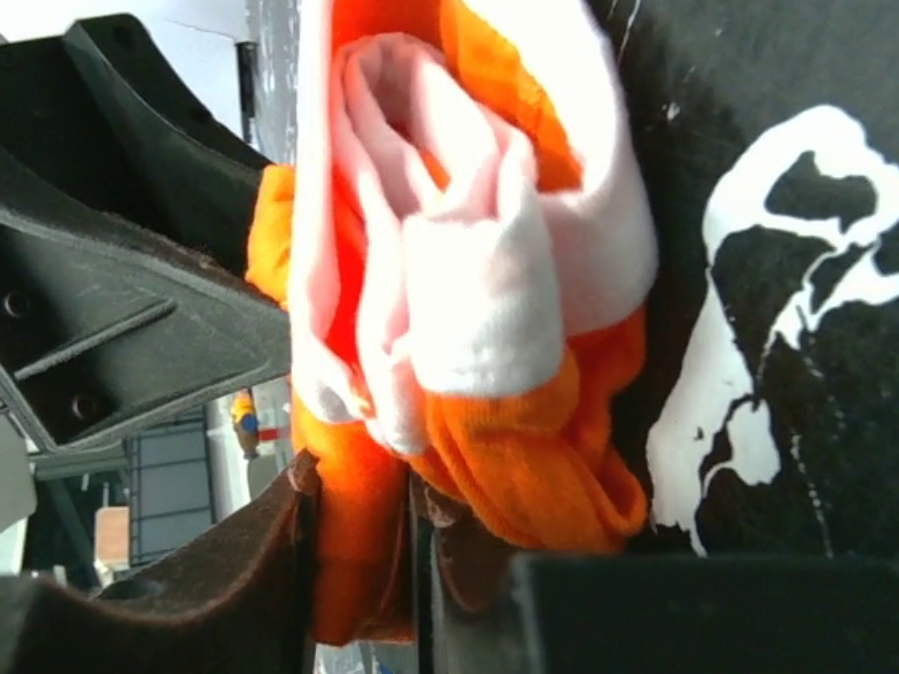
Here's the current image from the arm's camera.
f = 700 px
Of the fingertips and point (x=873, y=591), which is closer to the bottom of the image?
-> point (x=873, y=591)
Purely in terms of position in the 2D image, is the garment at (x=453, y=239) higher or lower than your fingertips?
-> higher
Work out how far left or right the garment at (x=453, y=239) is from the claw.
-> right by 1.3 centimeters
